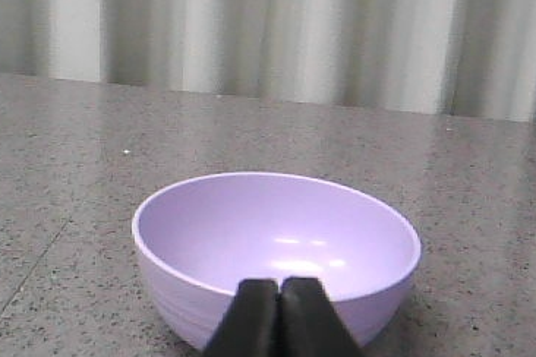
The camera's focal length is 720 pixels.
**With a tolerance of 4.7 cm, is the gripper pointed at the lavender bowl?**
No.

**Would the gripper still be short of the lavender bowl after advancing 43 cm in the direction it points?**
No.

